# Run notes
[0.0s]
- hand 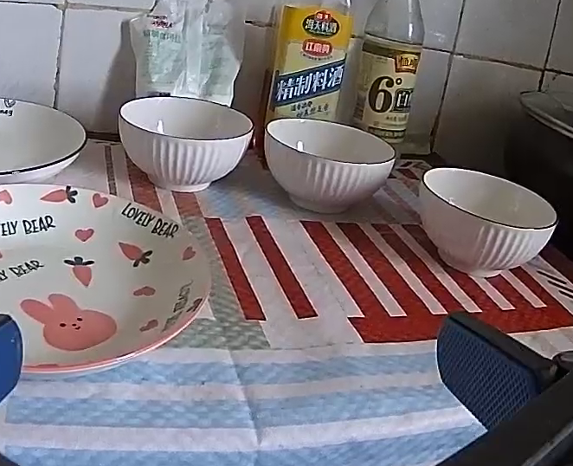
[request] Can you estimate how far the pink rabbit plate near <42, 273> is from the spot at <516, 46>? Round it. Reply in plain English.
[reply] Looks like 0.64 meters.
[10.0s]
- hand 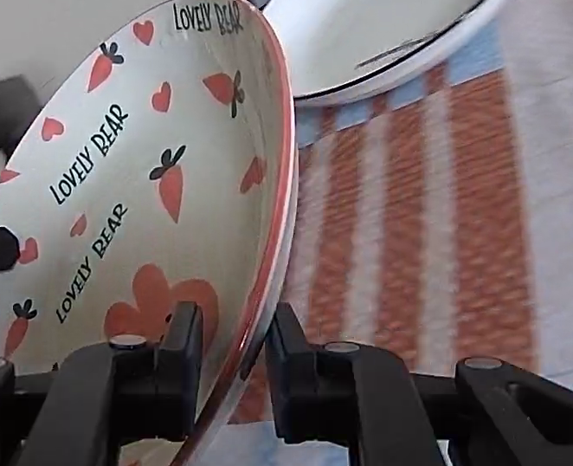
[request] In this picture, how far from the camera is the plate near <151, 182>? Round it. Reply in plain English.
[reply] The camera is 0.22 meters from the plate near <151, 182>.
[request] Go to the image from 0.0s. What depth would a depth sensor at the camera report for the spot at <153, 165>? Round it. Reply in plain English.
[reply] Roughly 0.52 meters from the viewpoint.
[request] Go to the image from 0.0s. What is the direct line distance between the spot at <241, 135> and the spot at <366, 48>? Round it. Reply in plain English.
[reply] I'd say 0.20 meters.
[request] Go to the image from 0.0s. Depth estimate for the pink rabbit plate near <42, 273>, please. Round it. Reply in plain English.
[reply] It's roughly 0.38 meters from the lens.
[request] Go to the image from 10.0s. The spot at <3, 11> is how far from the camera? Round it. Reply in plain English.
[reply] It's 0.51 meters away.
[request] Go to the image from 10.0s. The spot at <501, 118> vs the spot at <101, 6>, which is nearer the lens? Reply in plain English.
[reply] Pretty sure it's the spot at <501, 118>.
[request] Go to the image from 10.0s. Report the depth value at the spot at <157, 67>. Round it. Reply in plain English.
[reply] The spot at <157, 67> sits about 0.22 meters away.
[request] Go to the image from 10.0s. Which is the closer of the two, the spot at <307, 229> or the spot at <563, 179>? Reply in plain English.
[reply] The spot at <563, 179>, it seems.
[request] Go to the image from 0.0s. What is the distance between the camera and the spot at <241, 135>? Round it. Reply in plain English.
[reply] The camera is 0.53 meters from the spot at <241, 135>.
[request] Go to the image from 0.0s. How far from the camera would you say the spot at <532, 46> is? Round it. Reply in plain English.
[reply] I'd estimate 0.77 meters.
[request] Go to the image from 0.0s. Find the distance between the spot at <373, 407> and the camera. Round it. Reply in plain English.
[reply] The depth is 0.34 meters.
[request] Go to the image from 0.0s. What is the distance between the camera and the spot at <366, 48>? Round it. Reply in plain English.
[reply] The depth is 0.65 meters.
